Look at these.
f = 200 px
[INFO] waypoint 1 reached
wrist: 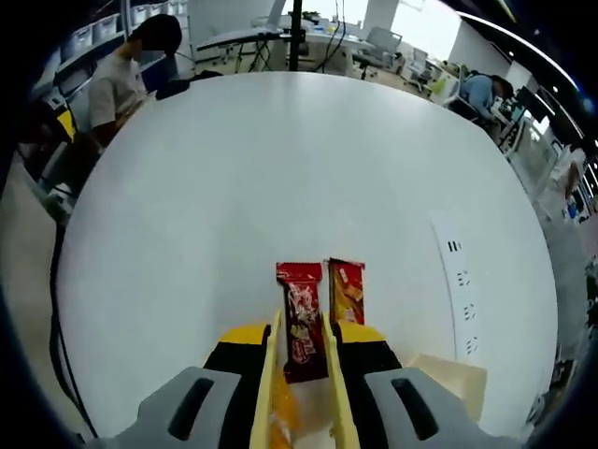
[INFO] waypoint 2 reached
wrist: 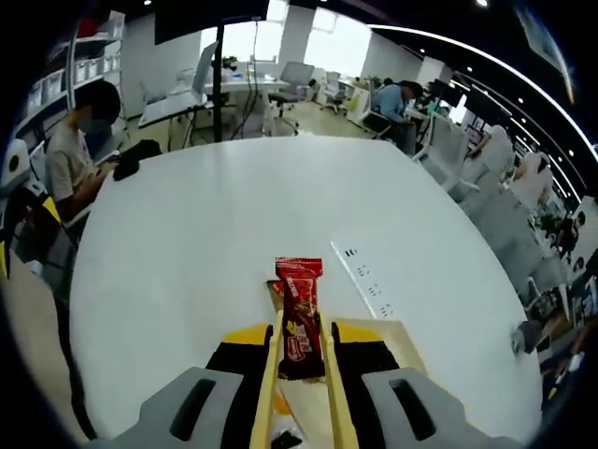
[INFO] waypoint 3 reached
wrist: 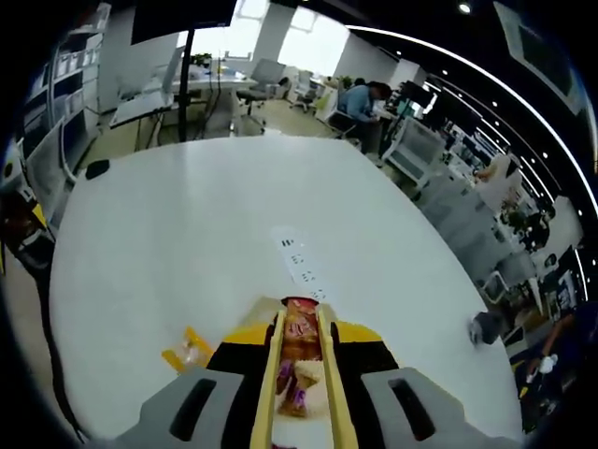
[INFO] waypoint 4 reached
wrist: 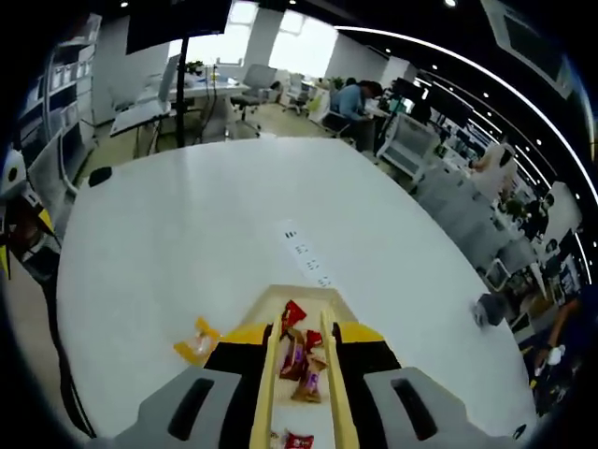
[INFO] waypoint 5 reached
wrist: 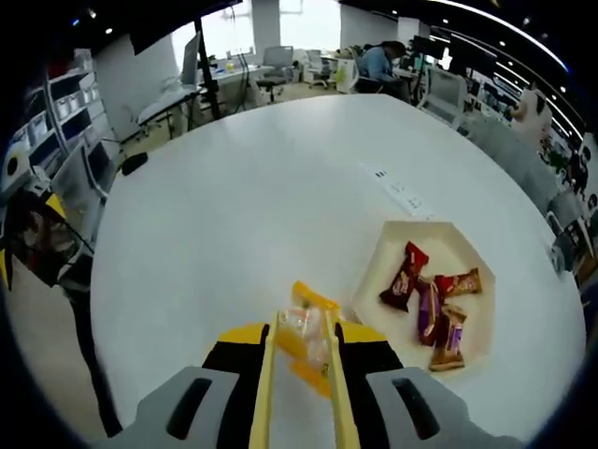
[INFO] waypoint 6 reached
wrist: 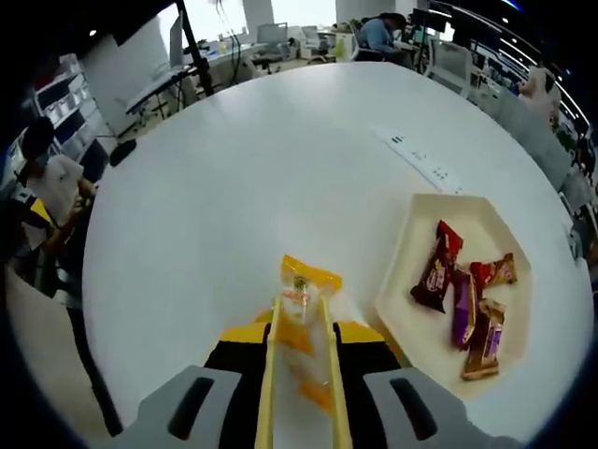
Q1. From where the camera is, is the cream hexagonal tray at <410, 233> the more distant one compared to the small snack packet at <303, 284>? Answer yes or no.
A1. Yes.

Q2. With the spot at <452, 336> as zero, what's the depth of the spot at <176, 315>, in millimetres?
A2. 35 mm.

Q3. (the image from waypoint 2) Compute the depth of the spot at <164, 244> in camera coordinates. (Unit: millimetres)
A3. 295 mm.

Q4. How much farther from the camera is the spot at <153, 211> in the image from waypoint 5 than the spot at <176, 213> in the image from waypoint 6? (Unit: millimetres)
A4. 74 mm.

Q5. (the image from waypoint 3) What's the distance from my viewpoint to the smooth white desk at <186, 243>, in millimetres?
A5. 332 mm.

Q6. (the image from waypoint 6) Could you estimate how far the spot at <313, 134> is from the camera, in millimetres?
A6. 269 mm.

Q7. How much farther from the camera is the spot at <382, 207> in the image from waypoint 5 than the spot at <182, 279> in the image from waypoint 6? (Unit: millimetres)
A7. 112 mm.

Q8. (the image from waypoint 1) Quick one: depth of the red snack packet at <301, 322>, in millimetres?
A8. 133 mm.

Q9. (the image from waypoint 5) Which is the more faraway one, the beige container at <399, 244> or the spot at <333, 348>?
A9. The beige container at <399, 244>.

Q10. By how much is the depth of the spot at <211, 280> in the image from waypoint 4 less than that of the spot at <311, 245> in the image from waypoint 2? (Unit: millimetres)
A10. 47 mm.

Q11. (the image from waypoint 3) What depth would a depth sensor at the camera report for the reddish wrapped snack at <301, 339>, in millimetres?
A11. 106 mm.

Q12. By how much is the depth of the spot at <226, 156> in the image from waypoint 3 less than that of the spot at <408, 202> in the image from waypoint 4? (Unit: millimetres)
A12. 151 mm.

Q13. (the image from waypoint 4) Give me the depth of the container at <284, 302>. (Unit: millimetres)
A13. 312 mm.

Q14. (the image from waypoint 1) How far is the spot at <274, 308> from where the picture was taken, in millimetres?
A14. 149 mm.

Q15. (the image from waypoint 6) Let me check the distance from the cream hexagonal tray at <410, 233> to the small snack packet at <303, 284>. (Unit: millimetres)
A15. 113 mm.

